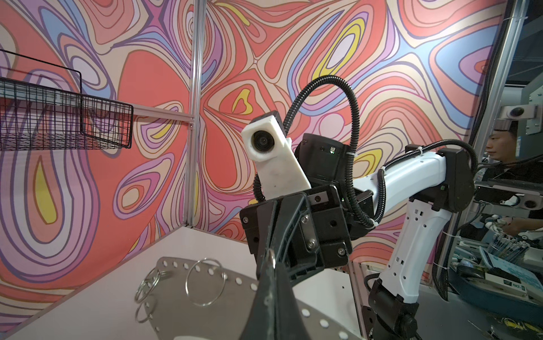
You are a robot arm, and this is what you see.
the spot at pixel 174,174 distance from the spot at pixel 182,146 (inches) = 4.7
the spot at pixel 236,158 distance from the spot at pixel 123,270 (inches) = 19.8
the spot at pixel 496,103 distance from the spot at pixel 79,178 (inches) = 46.5
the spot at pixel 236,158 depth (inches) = 32.3
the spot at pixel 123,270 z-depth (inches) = 22.4
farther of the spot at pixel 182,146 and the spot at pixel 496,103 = spot at pixel 182,146
